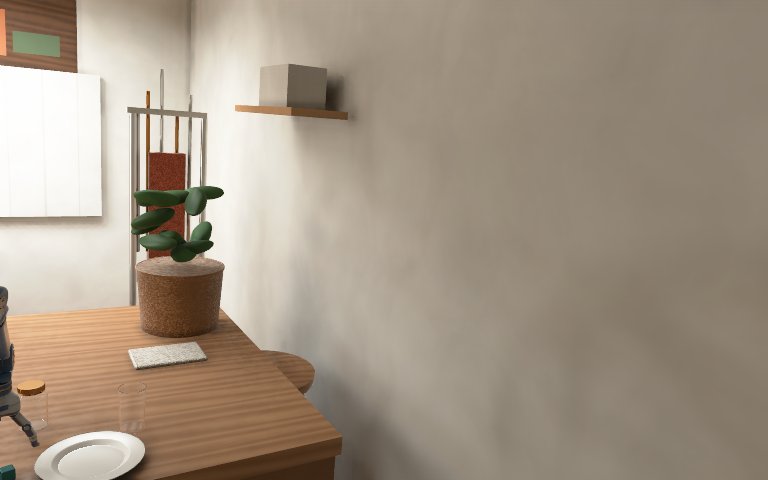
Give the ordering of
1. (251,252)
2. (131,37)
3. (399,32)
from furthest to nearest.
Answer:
(131,37) → (251,252) → (399,32)

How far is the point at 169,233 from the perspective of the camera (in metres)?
2.419

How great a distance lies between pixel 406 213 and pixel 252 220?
1650 millimetres

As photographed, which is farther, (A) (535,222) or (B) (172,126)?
(B) (172,126)

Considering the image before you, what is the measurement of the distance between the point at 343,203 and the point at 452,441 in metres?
1.072

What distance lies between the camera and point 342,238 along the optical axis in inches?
99.06

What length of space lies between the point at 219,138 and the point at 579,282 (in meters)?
3.138

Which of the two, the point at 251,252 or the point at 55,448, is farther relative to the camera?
the point at 251,252

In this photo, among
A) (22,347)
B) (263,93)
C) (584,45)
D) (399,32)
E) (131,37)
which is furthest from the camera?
(131,37)

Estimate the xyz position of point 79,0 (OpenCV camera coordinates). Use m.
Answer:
(-2.151, -1.692, 4.187)

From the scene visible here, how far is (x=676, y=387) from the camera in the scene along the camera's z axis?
1237 mm

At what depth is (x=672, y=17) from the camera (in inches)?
47.99

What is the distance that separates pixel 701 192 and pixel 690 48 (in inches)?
11.42

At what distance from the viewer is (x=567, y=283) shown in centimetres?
147.7

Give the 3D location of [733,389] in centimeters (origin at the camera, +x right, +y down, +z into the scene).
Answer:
(67.0, 28.7, 113.7)

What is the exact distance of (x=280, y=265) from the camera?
123.55 inches

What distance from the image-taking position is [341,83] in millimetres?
2479

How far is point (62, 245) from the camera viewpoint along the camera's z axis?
175.12 inches

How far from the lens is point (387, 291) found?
7.270ft

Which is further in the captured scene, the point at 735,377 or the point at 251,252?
the point at 251,252

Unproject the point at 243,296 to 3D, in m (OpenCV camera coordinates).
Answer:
(-0.875, 0.352, 3.691)

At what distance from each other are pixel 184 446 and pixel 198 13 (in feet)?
11.906

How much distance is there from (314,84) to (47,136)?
275.7 centimetres
